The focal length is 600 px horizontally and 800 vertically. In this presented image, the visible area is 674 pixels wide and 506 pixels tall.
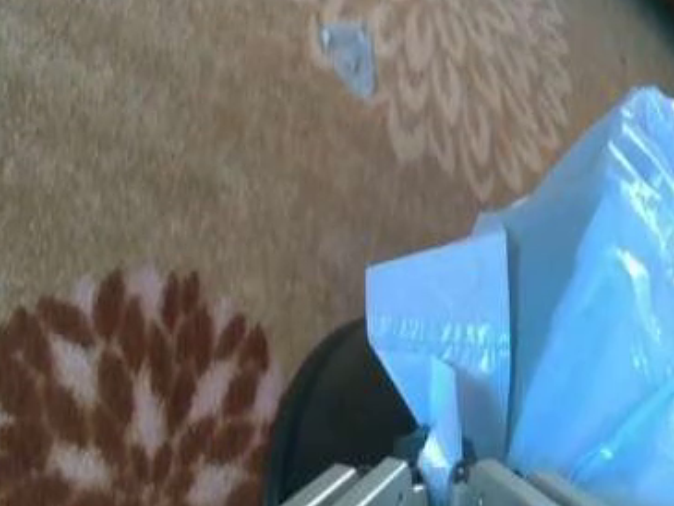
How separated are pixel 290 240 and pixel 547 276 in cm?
26.5

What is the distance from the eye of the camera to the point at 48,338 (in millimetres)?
355

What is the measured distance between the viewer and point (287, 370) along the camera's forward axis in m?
0.42

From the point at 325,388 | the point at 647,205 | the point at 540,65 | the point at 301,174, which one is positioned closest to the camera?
the point at 647,205

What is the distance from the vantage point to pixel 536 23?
72.6cm

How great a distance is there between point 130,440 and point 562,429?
258mm

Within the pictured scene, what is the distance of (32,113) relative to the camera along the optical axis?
386 millimetres

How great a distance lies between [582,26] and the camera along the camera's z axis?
0.78 meters

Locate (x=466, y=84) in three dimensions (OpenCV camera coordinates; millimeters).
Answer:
(135, -132, 617)

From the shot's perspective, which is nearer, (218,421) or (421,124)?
(218,421)

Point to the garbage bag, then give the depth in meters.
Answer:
[669,394], 0.185 meters

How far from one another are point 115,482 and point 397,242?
10.17 inches

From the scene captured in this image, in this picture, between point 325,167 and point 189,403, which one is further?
point 325,167

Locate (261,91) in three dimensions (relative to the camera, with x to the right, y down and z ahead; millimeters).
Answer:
(-57, -95, 478)

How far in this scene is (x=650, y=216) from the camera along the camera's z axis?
0.21m

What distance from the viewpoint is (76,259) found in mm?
376

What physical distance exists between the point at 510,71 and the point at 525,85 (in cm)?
2.3

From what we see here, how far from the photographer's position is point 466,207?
0.57 metres
